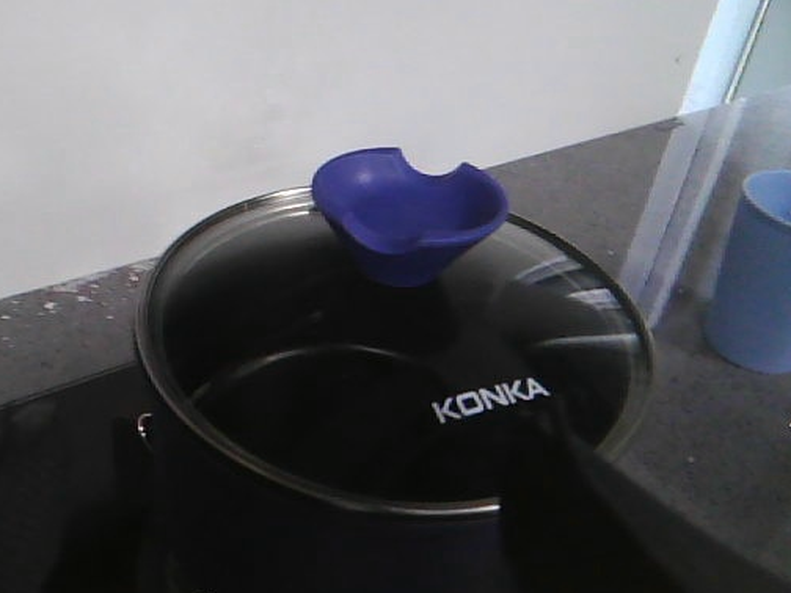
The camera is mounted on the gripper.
**Question:** Should the TCP slide left or right to align with the light blue ribbed cup?
**Answer:** right

**Question:** How far does the hand have to reach forward to get level with the light blue ribbed cup?
**Answer:** approximately 323 millimeters

